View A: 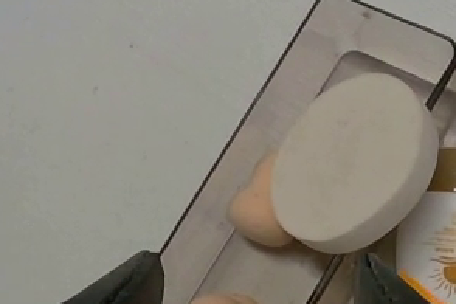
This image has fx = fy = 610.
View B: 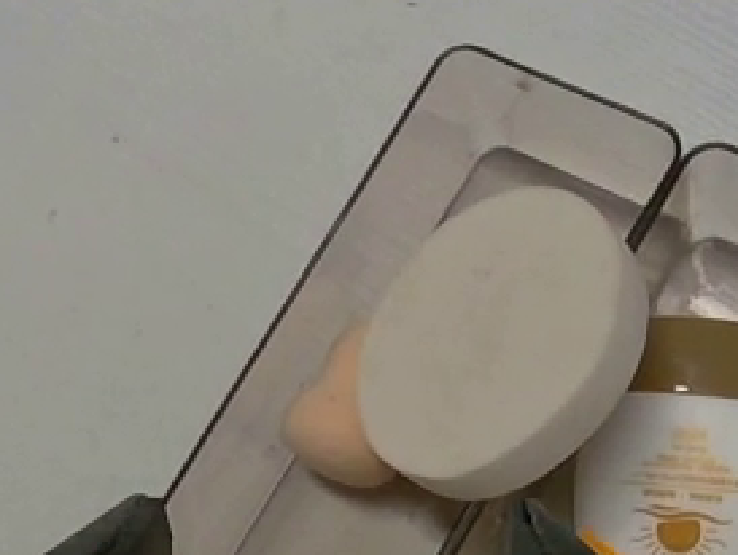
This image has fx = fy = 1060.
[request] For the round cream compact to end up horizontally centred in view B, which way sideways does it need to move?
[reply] left
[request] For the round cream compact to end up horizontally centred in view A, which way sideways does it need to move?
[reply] left
